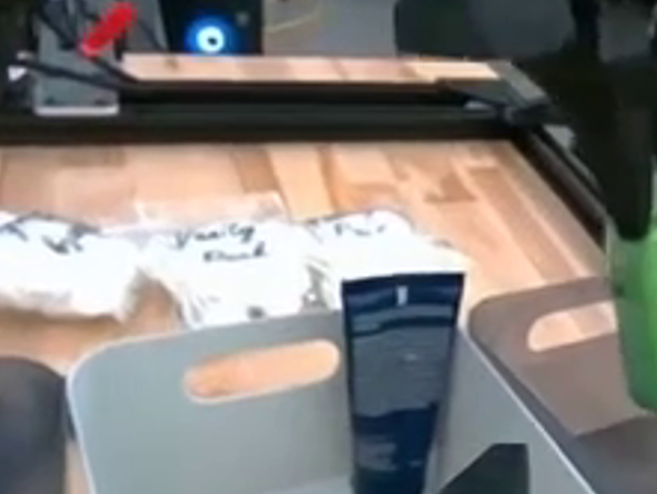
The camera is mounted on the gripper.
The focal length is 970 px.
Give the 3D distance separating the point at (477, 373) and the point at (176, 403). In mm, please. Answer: 109
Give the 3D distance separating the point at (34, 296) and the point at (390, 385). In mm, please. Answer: 210
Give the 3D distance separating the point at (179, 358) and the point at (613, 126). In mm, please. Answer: 173
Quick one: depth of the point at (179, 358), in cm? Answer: 36.3
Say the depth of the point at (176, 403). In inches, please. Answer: 14.5
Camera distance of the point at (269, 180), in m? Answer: 0.667
